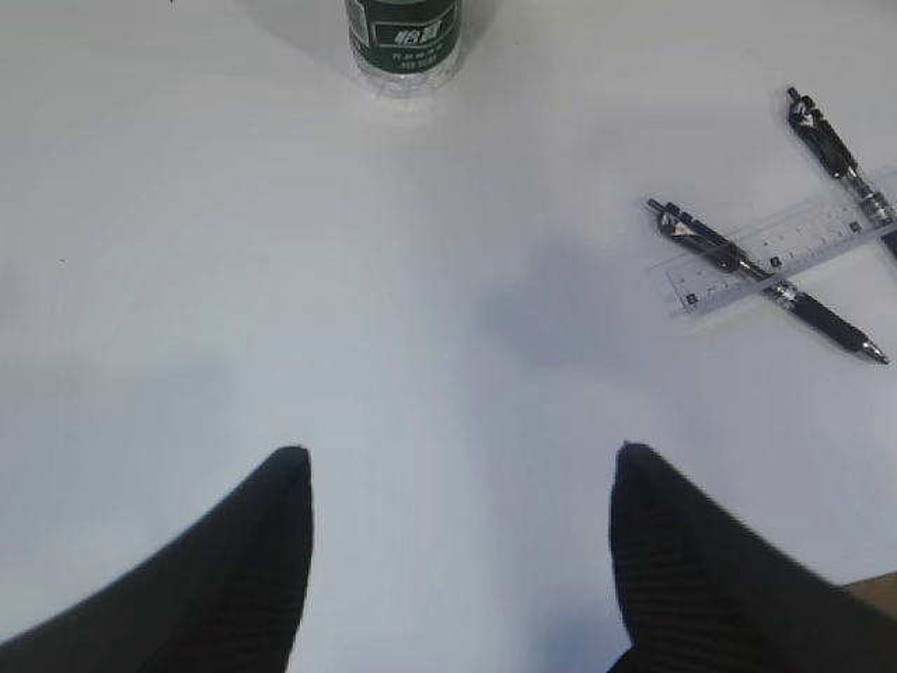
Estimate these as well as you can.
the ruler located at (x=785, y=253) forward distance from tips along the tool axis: 264 mm
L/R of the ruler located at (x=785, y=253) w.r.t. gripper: right
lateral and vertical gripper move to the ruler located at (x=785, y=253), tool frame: 179 mm to the right, then 32 mm down
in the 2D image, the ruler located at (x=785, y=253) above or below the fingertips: above
